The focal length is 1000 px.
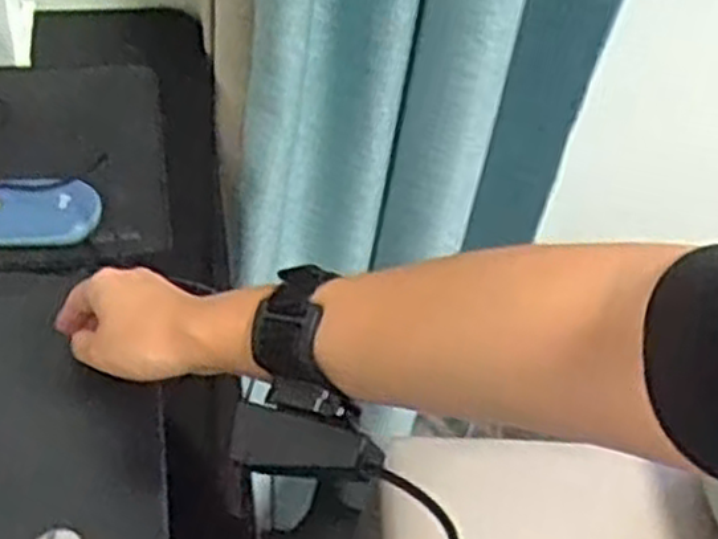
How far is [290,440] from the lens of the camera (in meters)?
0.469

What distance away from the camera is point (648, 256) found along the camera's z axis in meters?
0.386

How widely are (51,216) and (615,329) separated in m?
0.462

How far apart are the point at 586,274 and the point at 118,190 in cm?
45.5

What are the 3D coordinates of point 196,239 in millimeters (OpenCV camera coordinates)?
(-128, -24, 781)

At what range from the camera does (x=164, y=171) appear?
785 millimetres

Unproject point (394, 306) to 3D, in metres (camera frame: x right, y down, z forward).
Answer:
(0.014, 0.015, 0.411)

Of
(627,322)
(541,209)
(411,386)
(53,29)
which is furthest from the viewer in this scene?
(541,209)

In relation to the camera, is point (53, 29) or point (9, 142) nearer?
point (9, 142)

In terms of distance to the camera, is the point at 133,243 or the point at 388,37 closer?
the point at 133,243

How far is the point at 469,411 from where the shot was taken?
1.434 feet

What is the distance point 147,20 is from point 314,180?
212mm

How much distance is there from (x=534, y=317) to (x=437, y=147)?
506 mm

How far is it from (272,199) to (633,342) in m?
0.515

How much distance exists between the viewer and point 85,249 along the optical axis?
72.0 cm

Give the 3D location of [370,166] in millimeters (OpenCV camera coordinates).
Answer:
(10, -96, 929)

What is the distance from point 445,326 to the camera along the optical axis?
40.6cm

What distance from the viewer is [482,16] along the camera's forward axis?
0.778 metres

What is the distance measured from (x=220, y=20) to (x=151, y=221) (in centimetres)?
19.2

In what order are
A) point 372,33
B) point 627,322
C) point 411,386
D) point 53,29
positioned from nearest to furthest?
point 627,322 < point 411,386 < point 372,33 < point 53,29

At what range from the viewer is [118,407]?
64.2 centimetres

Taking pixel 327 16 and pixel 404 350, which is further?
pixel 327 16

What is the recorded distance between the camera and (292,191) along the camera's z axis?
96.8 cm
